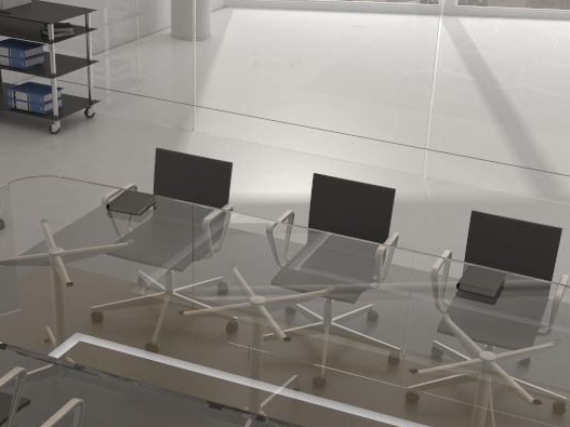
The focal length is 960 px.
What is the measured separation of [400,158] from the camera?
22.8ft

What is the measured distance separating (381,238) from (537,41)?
2.39 metres

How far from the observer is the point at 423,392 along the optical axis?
314 centimetres

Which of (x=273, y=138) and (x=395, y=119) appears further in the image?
(x=273, y=138)

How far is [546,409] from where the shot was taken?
3075mm

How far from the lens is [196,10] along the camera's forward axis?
7.21m

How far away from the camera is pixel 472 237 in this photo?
4.38m

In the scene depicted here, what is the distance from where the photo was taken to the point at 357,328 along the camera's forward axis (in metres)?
3.51

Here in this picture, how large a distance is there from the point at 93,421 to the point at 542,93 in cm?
378

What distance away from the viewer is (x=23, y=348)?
3322 mm

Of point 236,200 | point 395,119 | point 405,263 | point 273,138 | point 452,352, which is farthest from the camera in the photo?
point 273,138

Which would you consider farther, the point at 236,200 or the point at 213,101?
the point at 213,101

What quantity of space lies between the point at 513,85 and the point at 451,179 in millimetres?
838

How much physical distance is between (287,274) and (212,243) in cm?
41

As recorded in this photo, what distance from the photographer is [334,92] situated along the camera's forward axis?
699 cm

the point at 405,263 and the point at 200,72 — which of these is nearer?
the point at 405,263

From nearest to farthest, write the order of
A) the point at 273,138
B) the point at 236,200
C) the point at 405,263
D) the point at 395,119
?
the point at 405,263 < the point at 236,200 < the point at 395,119 < the point at 273,138

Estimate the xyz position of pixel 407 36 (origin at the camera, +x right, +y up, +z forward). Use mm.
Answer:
(847, 1231, 6614)

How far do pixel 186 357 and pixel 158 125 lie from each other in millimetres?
4588

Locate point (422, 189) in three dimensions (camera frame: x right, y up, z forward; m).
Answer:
(0.97, 0.17, 6.71)

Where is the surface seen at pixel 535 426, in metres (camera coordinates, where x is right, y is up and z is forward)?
(0.80, -0.68, 2.99)

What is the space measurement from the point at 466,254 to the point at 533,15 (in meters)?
2.47

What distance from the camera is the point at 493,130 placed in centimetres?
660
